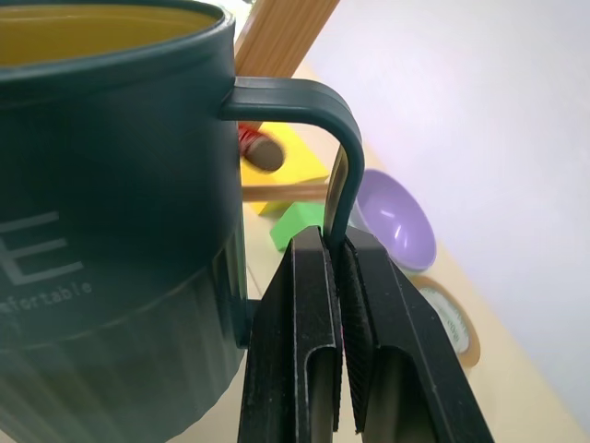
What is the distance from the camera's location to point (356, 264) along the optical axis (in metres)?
0.074

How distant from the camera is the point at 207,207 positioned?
7.4cm

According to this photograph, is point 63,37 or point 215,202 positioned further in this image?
point 63,37

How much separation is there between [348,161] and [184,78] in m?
0.033

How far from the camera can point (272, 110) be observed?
67mm

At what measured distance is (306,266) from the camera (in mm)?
75

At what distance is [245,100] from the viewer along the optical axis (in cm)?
6.8

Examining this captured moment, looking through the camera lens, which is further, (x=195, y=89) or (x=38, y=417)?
(x=38, y=417)

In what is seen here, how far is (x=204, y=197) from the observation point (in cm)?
7.2

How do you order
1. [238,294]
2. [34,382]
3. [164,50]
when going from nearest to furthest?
[164,50] < [34,382] < [238,294]

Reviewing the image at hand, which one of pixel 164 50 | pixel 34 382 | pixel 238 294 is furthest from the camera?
pixel 238 294

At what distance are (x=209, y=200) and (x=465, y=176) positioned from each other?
621 mm

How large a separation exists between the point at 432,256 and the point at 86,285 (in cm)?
40.1

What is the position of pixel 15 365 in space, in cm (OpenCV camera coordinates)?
(-5.5, 2.9, 7.2)

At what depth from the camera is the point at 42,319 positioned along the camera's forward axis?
0.215ft

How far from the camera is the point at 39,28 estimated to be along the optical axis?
0.341ft

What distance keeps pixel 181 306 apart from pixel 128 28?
83 millimetres

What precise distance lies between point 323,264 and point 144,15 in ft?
0.289

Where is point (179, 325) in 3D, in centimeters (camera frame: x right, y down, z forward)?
(-2.5, 2.4, 8.2)

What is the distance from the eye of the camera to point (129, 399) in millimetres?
87

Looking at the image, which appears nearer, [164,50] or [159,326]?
[164,50]

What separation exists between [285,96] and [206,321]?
0.056m

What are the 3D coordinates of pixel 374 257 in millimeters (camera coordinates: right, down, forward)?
(17, 8, 75)
